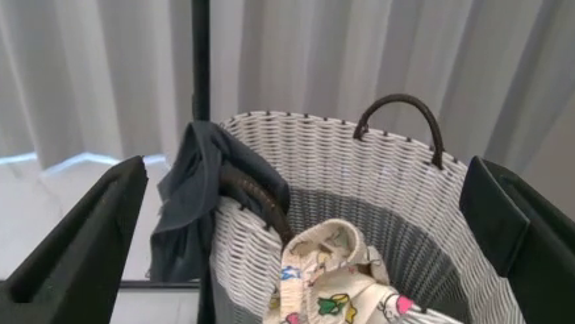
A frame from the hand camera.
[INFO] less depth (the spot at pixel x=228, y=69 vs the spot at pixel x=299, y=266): the spot at pixel x=299, y=266
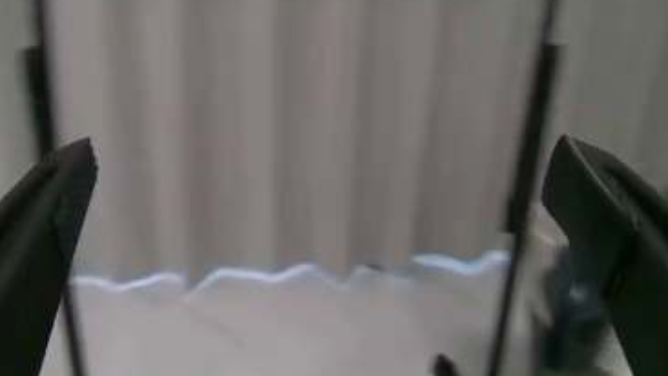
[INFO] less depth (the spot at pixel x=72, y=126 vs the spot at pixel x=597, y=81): the spot at pixel x=72, y=126
